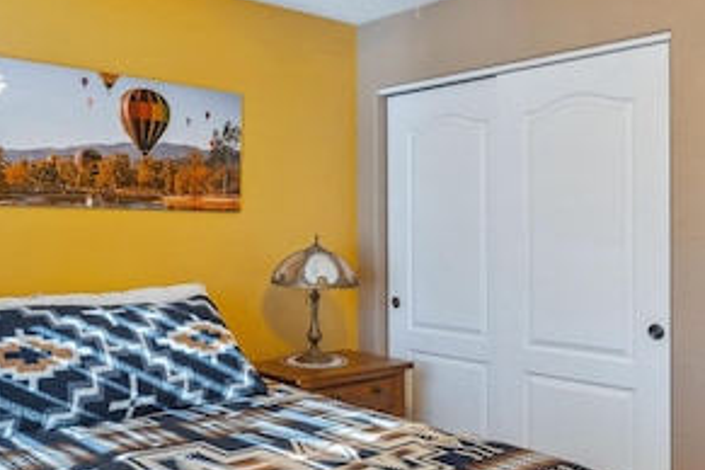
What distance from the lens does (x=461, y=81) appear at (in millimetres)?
3514

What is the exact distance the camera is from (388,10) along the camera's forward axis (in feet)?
12.1

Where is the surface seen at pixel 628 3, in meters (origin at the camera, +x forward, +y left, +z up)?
(2.92, -1.02, 0.86)

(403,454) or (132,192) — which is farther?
(132,192)

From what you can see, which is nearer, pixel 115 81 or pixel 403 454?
pixel 403 454

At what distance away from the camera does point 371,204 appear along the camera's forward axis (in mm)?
3889

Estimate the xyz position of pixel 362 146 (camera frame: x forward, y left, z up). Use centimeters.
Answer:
(392, -4, 46)

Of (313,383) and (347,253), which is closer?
(313,383)

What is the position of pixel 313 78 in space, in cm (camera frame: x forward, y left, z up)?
(372, 20, 77)

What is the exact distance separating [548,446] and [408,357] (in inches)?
31.6

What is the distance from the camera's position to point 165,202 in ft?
10.2

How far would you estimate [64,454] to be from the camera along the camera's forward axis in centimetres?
183

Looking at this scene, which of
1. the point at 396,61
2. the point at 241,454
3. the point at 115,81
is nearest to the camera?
the point at 241,454

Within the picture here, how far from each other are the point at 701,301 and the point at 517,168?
898mm

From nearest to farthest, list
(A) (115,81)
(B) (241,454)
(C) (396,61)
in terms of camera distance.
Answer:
(B) (241,454) < (A) (115,81) < (C) (396,61)

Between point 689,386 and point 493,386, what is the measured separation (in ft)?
2.77

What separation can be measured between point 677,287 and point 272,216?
5.61ft

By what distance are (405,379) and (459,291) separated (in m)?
0.49

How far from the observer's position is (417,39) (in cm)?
366

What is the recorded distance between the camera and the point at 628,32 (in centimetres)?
292

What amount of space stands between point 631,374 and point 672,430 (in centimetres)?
23

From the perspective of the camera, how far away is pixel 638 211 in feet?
9.62

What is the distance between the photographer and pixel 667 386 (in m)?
2.85
